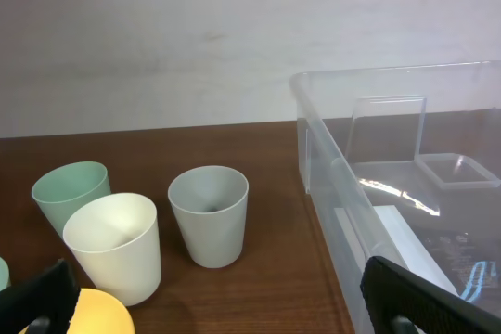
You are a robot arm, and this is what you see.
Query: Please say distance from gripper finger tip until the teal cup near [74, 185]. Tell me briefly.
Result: Close to 0.312 m.
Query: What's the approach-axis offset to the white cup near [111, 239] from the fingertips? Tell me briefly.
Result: Estimated 0.168 m.
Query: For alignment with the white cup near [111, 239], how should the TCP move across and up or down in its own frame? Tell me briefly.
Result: Shift 0.111 m to the left and 0.126 m down.
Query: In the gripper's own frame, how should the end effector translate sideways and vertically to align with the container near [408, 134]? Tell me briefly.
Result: Shift 0.266 m to the right and 0.073 m down.
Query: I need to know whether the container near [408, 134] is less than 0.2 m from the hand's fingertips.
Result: nope
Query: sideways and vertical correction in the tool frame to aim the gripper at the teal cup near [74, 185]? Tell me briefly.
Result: Move 0.174 m to the left and 0.102 m down.
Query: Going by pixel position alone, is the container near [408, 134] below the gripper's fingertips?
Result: Nope.
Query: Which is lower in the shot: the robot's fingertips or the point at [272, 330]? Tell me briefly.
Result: In the shot, the point at [272, 330] appears lower than the robot's fingertips.
